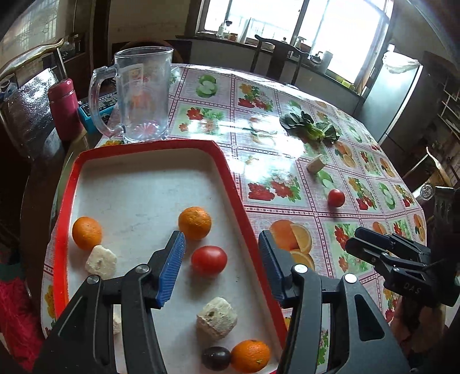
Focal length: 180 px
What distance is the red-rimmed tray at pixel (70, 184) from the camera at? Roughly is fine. About 16 centimetres.
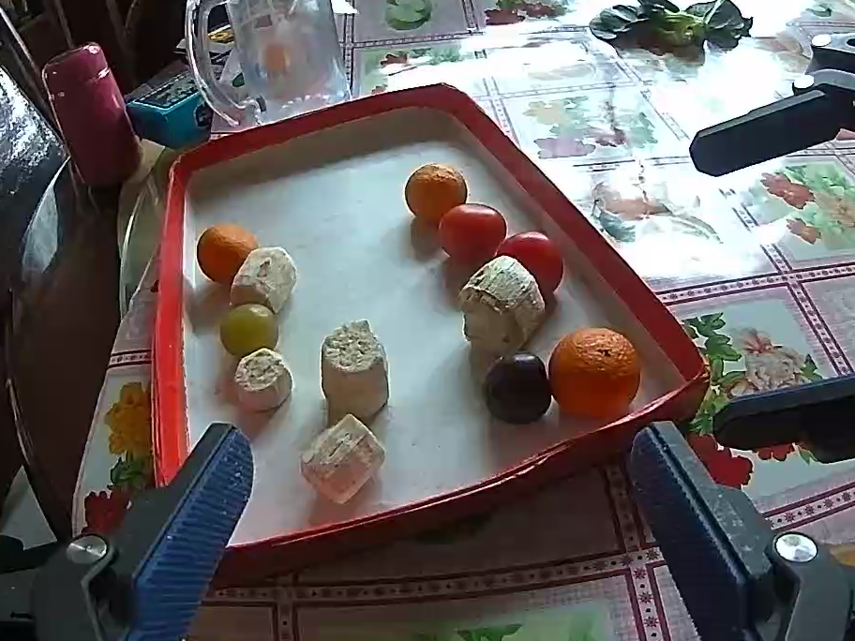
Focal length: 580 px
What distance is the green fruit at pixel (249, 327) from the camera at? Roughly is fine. About 25 centimetres.
